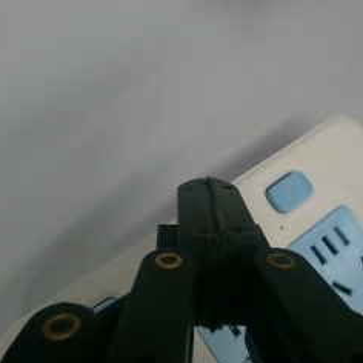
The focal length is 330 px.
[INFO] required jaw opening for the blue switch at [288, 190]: 1.2 centimeters
